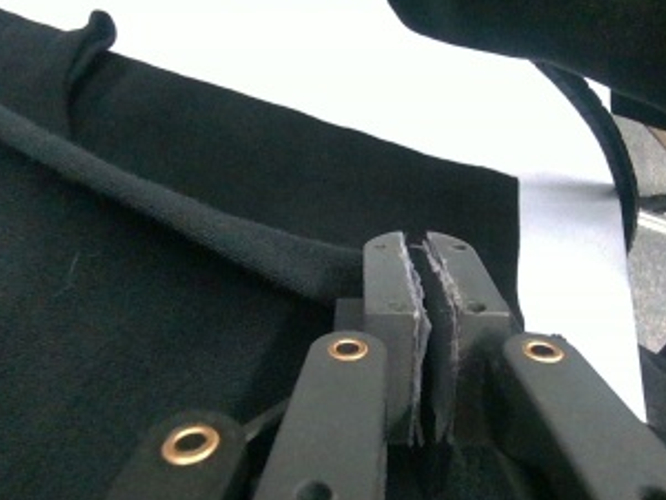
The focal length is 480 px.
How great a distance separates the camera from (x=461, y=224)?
0.207 metres

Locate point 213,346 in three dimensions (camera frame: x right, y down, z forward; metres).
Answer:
(-0.038, 0.031, 0.156)

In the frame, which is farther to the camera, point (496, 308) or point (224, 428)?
point (496, 308)

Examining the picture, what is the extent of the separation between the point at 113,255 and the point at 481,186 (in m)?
0.159

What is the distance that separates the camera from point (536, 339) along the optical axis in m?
0.074

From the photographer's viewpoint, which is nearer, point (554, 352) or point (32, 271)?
point (554, 352)

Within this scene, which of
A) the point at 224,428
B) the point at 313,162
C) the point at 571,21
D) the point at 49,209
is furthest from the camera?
the point at 313,162

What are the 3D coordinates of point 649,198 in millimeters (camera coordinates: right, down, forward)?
(823, -135, 1179)

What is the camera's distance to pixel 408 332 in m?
0.082

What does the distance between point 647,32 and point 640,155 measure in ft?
4.664

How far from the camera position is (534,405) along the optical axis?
0.199ft

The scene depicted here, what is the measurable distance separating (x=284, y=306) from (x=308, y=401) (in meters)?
0.107

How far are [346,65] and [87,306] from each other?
0.630 feet

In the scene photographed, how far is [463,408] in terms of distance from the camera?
3.21 inches

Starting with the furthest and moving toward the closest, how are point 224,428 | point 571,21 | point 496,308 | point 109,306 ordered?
point 109,306 → point 571,21 → point 496,308 → point 224,428

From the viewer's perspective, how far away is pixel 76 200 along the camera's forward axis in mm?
188

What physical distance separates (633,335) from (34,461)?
0.212 meters

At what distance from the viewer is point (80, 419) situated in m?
0.142

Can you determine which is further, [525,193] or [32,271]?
[525,193]

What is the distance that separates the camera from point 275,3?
0.309m

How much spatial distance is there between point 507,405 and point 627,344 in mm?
150

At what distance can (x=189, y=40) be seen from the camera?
0.271 m

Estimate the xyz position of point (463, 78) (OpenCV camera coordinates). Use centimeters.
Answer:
(8.0, -10.5, 28.8)
